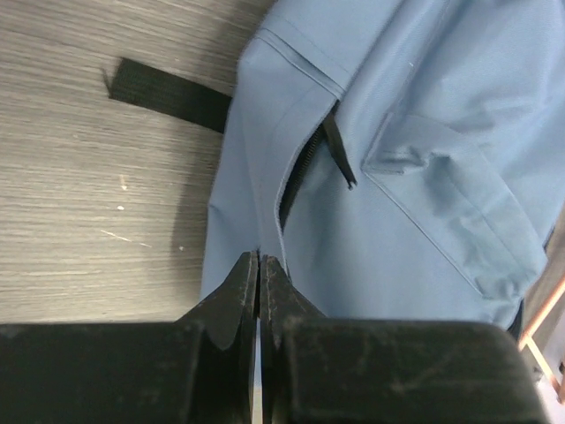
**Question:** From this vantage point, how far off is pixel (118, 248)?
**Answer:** The depth is 25.9 cm.

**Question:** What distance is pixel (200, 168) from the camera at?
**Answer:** 27.1 cm from the camera.

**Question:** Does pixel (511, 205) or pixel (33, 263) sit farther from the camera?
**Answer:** The more distant is pixel (511, 205).

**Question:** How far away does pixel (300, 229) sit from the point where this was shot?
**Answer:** 27.0 cm, roughly.

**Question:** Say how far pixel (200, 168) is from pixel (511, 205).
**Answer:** Around 24.4 cm, point to point.

